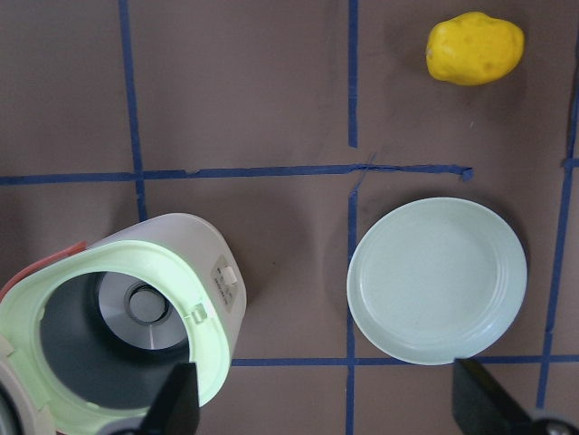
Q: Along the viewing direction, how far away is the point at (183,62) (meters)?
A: 0.450 meters
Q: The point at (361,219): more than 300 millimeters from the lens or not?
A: yes
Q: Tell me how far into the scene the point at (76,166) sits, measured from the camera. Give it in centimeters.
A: 48.0 centimeters
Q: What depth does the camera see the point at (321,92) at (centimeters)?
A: 45.2 centimeters
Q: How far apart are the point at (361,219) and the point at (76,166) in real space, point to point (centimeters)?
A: 33.3 centimeters
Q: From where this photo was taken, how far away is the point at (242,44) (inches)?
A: 17.5 inches
